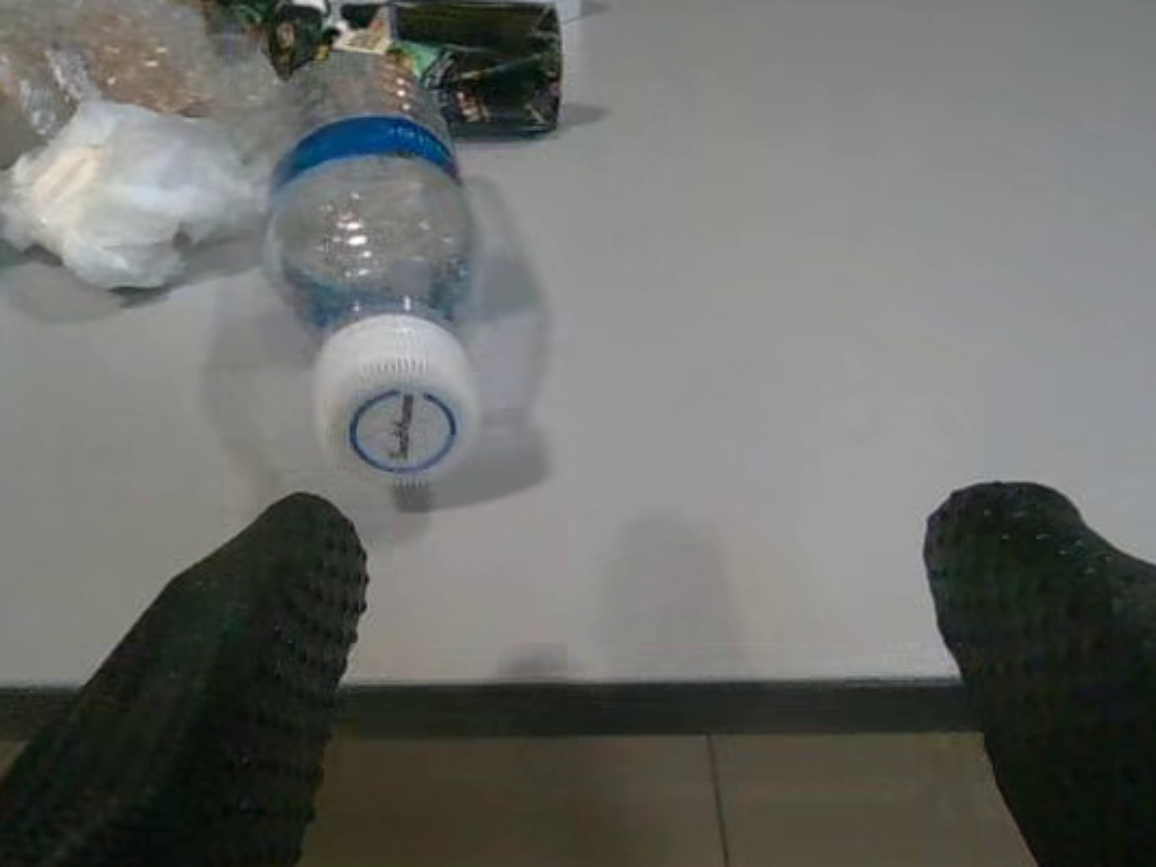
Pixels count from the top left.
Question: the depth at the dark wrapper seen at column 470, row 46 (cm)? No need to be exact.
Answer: approx. 31 centimeters

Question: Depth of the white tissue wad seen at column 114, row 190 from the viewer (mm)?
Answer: approx. 238 millimeters

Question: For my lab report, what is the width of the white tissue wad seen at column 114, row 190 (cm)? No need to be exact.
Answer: approx. 6 centimeters

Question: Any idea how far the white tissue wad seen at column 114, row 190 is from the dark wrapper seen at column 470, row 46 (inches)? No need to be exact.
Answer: approx. 5 inches

